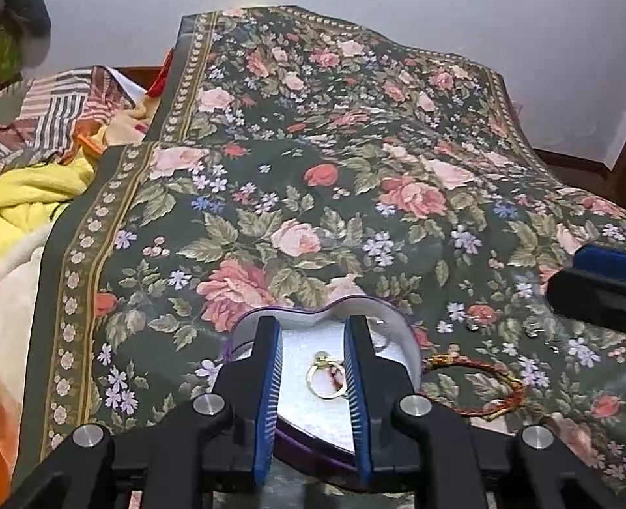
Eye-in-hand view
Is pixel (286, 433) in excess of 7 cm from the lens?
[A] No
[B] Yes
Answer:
B
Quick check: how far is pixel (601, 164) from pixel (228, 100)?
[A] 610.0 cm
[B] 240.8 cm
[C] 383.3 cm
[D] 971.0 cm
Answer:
B
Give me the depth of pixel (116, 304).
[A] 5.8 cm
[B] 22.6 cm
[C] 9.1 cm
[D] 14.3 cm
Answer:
B
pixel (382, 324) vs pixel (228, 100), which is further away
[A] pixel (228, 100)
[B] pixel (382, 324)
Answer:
A
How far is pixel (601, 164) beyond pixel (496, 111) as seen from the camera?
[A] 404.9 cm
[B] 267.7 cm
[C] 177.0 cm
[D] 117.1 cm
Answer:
D
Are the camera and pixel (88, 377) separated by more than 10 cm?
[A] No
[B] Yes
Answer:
B
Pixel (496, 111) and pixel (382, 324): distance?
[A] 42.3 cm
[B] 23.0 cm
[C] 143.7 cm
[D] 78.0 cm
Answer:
D
